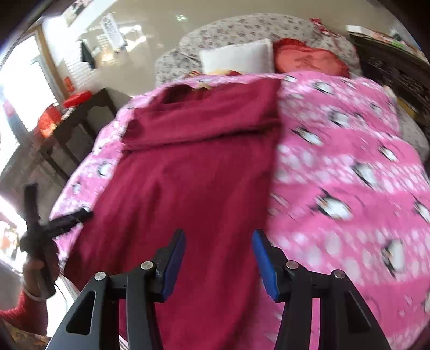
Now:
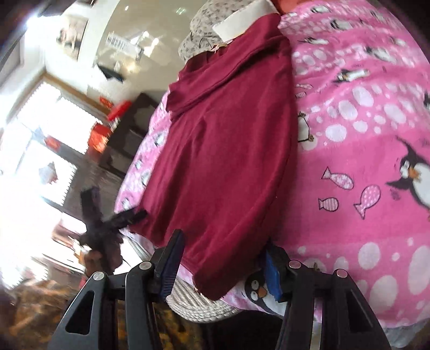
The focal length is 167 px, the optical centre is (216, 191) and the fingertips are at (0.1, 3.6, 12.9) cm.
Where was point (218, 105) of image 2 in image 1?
[180, 172]
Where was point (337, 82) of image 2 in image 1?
[314, 210]
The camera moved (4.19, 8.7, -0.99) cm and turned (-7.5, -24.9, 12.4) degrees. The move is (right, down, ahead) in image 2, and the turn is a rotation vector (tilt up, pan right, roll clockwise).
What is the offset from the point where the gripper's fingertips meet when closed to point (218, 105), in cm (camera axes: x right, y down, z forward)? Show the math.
Match in image 1: (180, 172)
Lens distortion: too large to triangulate
Depth: about 25.4 cm
Right of the camera: about 0.4 cm
Down from the camera: about -14.4 cm
From the fingertips = (right, down, depth) - fingertips = (0.4, -14.4, 25.4) - (0.1, 3.6, 12.9) = (0.3, -18.0, 12.5) cm
Between the fingers? no
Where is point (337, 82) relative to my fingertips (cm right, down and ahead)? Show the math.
Match in image 1: (314, 210)
Lens distortion: too large to triangulate
Depth: about 11.2 cm
Right of the camera: about 12.9 cm
Down from the camera: about -11.5 cm
From the fingertips = (right, down, depth) - fingertips = (12.9, -11.5, 11.2) - (0.1, 3.6, 12.9) = (12.8, -15.1, -1.7) cm
Between the fingers? no
